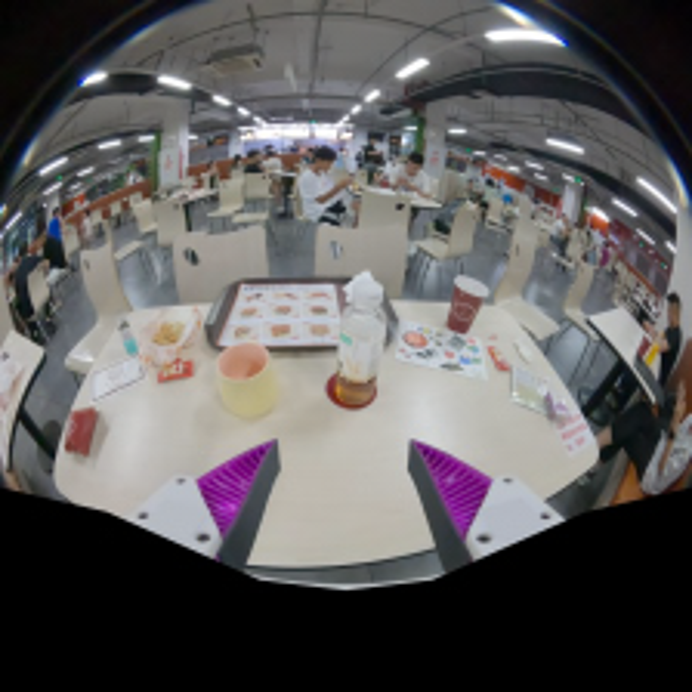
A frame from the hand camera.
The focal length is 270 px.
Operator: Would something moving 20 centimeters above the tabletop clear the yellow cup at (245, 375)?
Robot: yes
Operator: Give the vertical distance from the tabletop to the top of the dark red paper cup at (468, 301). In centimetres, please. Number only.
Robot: 12.0
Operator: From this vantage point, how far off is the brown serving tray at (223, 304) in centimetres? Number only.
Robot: 61.8
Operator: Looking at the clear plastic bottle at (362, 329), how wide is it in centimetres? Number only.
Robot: 5.9
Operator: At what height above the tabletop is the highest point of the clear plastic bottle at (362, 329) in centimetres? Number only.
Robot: 20.5
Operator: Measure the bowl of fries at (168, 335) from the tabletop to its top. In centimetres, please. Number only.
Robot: 6.3
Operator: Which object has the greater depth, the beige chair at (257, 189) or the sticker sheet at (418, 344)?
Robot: beige chair
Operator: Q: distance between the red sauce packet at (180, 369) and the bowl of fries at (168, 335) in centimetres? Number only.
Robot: 9.7
